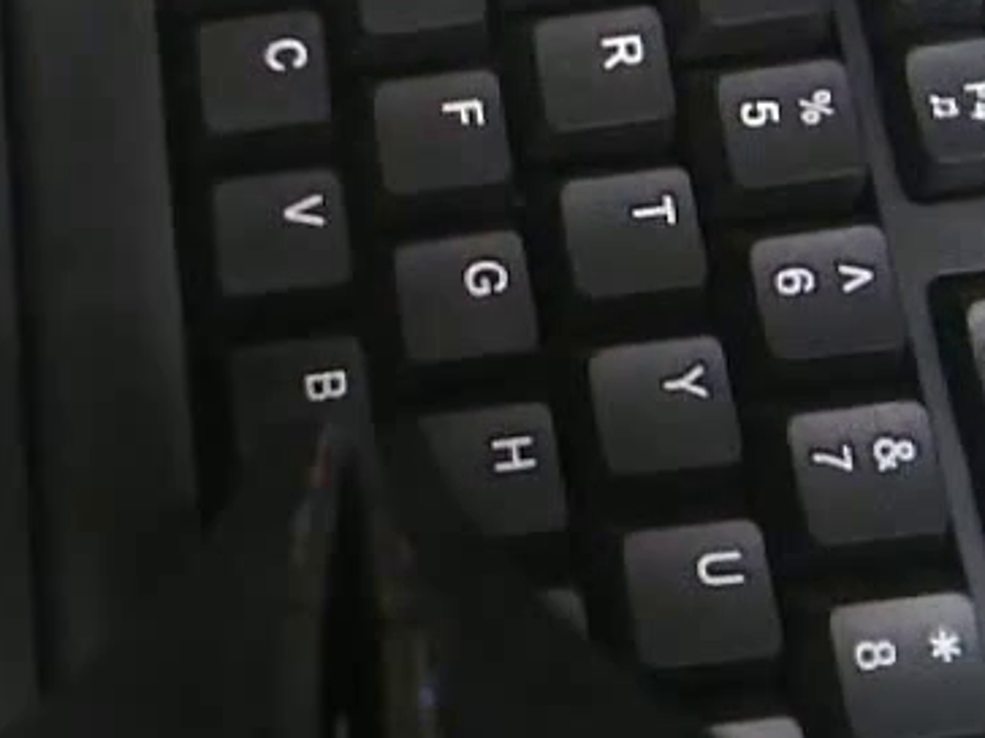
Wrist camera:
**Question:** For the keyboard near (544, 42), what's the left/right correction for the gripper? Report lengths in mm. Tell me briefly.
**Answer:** Looks like 23 mm to the right.

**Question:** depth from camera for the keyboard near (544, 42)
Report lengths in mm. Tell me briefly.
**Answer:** It's 152 mm away.

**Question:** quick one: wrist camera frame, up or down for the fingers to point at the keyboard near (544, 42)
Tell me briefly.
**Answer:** Go up.

